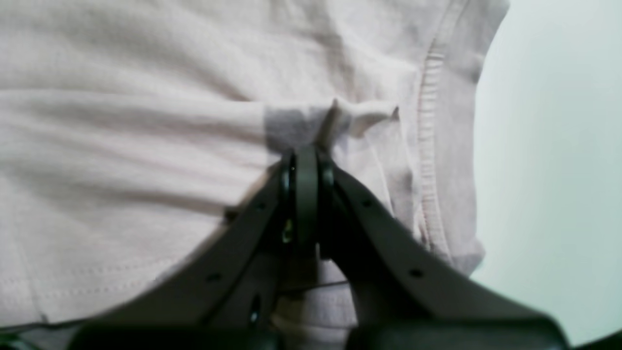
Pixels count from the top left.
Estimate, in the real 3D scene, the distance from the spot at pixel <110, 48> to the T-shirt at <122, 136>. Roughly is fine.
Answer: 3 centimetres
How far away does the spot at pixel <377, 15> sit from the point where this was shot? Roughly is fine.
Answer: 13 centimetres
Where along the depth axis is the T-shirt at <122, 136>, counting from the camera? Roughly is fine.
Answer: 10 centimetres
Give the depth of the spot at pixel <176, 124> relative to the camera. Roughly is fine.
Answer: 11 centimetres
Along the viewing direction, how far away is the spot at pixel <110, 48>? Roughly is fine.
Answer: 10 centimetres
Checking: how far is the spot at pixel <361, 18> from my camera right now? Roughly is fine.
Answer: 13 centimetres
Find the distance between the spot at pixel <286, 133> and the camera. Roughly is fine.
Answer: 11 centimetres
